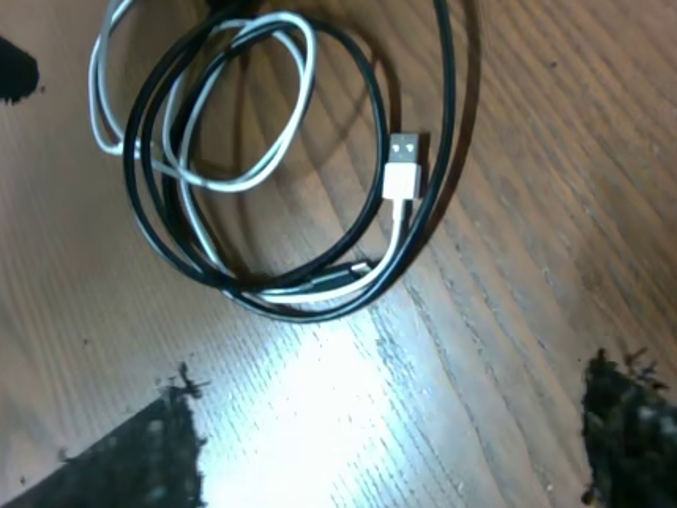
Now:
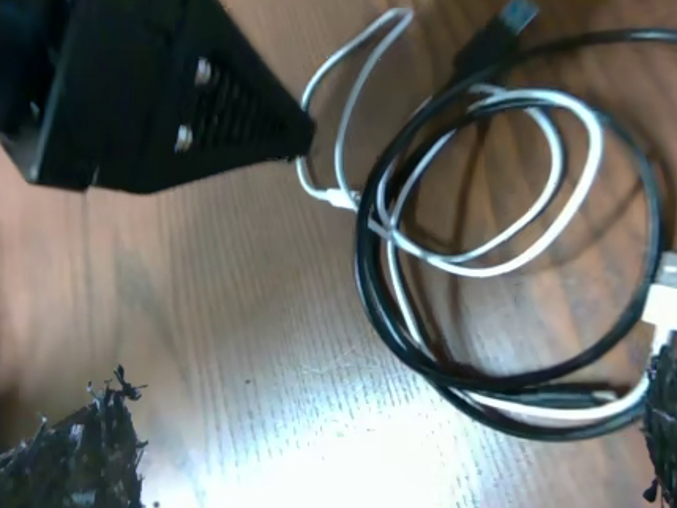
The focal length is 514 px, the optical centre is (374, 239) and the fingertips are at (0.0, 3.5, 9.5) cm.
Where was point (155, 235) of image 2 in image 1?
out of view
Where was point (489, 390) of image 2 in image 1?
[274, 287]
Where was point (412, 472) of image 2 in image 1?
[233, 380]
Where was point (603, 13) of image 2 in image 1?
out of view
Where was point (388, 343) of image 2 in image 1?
[185, 271]
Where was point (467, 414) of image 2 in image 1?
[266, 315]
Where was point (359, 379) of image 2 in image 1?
[177, 311]
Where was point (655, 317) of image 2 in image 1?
[391, 192]
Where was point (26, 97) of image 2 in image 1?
out of view
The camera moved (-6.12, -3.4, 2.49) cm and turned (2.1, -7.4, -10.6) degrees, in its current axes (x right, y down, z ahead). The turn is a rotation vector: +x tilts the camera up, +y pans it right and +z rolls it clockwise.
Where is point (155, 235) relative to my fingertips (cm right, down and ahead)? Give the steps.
Match in image 1: out of view, so can't triangulate
Depth by eye ≈ 31.7 cm
Right of the camera = (x - centre x) × depth / focal length = (155 - 374) × 31.7 / 514 = -13.5 cm
Down from the camera = (y - centre y) × depth / focal length = (235 - 239) × 31.7 / 514 = -0.2 cm
Offset = (right, down, depth) - fingertips = (-13.5, -0.2, 31.7) - (0.0, 3.5, 9.5) = (-13.5, -3.7, 22.2) cm
Would closing now pinch that exact spot? no
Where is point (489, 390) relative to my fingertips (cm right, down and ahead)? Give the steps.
Match in image 1: (274, 287)
Lens distortion: small
With the camera's turn undone = (274, 287) rotated by (-2.1, 7.4, 10.6) degrees = (332, 292)
Parallax in x = 332 - 489 = -157 px
Pixels from centre = 332 - 374 = -42 px
Depth = (focal length × move right - pixels from centre × move ahead) / parallax = (514 × (-6.12) - (-42) × 2.49) / (-157) = (-3145.68 - (-104.58)) / (-157) = -3041.1 / (-157) = 19.4 cm
Right of the camera = (x - centre x) × depth / focal length = (489 - 374) × 19.4 / 514 = 4.3 cm
Down from the camera = (y - centre y) × depth / focal length = (390 - 239) × 19.4 / 514 = 5.7 cm
Offset = (right, down, depth) - fingertips = (4.3, 5.7, 19.4) - (0.0, 3.5, 9.5) = (4.3, 2.2, 9.9) cm
Would closing now pinch that exact spot? no
